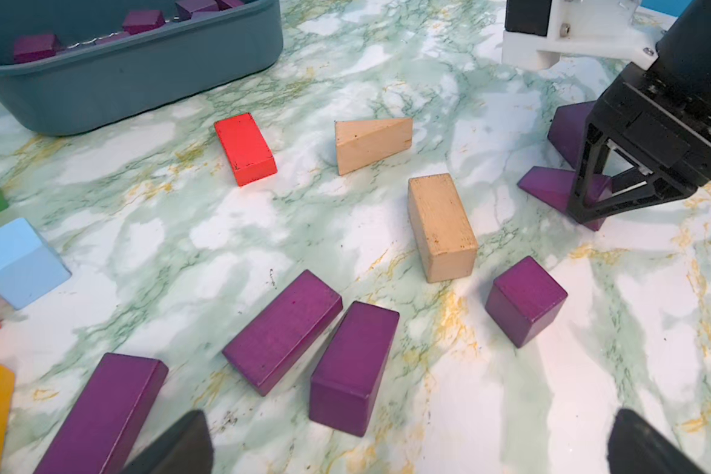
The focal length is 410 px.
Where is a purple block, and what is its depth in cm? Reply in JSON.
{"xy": [279, 335], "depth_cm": 21.3}
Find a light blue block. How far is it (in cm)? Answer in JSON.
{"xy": [13, 259], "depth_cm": 21.8}
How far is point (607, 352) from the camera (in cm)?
22.7
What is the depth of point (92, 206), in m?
0.283
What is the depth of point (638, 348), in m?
0.229
